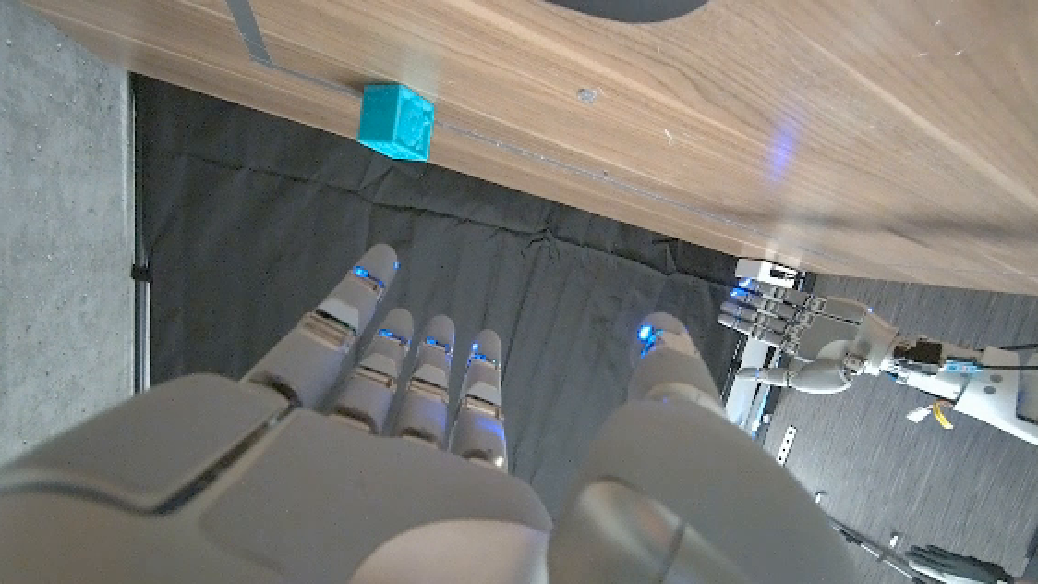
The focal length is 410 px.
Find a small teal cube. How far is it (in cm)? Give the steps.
Location: (396, 109)
Opposite edges: (360, 117), (432, 126)
Size in pixels = sqrt((432 - 360)**2 + (126 - 117)**2) = 73 px
True size ~ 7.3 cm
Distance from the camera = focal length * true size / size in pixels = 410 * 7.3 / 73 = 41.0 cm
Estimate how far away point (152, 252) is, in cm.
74.5
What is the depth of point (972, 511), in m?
1.50
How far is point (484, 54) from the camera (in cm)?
30.9
